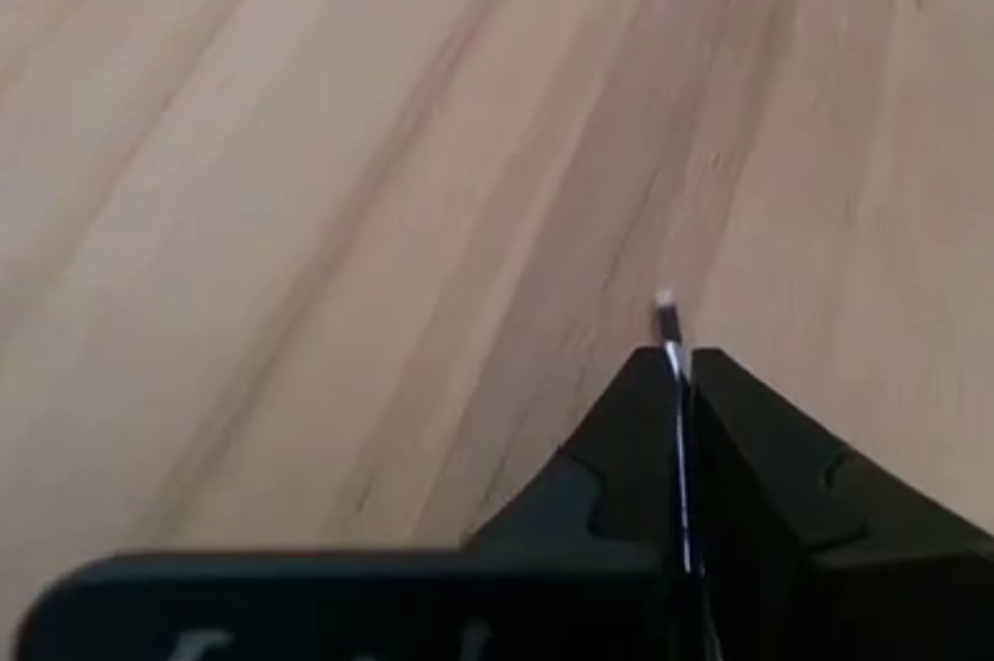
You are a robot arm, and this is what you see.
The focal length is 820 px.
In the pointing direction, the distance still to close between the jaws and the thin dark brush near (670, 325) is 0.7cm.
